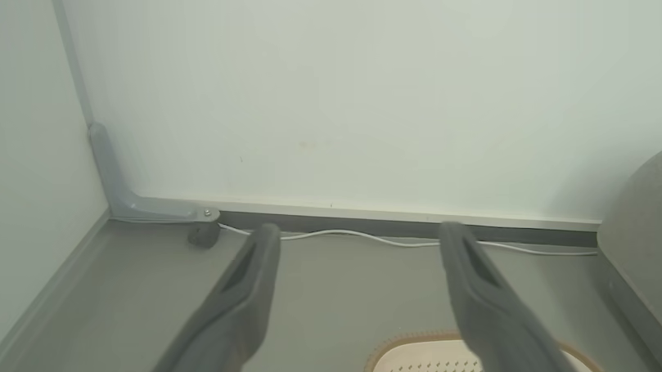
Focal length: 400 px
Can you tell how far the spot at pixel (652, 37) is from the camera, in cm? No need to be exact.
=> 64 centimeters.
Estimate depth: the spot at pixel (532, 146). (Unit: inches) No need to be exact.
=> 30 inches.
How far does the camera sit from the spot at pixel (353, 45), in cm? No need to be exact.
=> 69 centimeters.
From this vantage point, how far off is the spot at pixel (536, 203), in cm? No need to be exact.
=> 85 centimeters.
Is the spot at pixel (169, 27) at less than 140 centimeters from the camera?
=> Yes.
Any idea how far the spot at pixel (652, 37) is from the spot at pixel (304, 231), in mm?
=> 755 millimeters.
